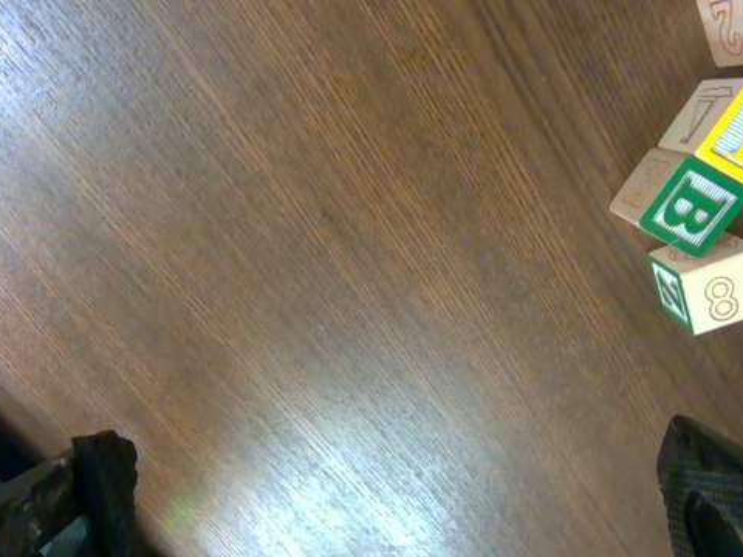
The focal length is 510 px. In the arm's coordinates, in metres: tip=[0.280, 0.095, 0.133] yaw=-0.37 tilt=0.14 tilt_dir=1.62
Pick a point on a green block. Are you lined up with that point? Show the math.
Green block: pixel (701, 198)
Going straight down, the gripper lands at: (397, 252)
Offset right in the image ≈ 0.114 m
Offset up in the image ≈ 0.033 m
Image right, in the arm's axes = (cos(yaw), sin(yaw)) = (cos(-0.37), sin(-0.37)) = (0.932, -0.362)
Image up, in the arm's axes = (-sin(yaw), cos(yaw)) = (0.362, 0.932)
Move = offset right × image right + offset up × image up = 0.114 × (0.932, -0.362) + 0.033 × (0.362, 0.932) = (0.118, -0.011) m
New position = tip + move = (0.280, 0.095) + (0.118, -0.011) = (0.398, 0.084) m
Length of the move = √(0.118² + (-0.011)²) = 0.119 m
Lined up (within 0.02 m)? 0.119 ≥ 0.02, so no
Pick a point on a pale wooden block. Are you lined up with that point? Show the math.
Pale wooden block: pixel (712, 287)
Going straight down, the gripper lands at: (397, 252)
Offset right in the image ≈ 0.125 m
Offset up in the image ≈ -0.002 m
Image right, in the arm's axes = (cos(yaw), sin(yaw)) = (cos(-0.37), sin(-0.37)) = (0.932, -0.362)
Image up, in the arm's axes = (-sin(yaw), cos(yaw)) = (0.362, 0.932)
Move = offset right × image right + offset up × image up = 0.125 × (0.932, -0.362) + (-0.002) × (0.362, 0.932) = (0.116, -0.047) m
New position = tip + move = (0.280, 0.095) + (0.116, -0.047) = (0.396, 0.048) m
Length of the move = √(0.116² + (-0.047)²) = 0.125 m
Lined up (within 0.02 m)? 0.125 ≥ 0.02, so no
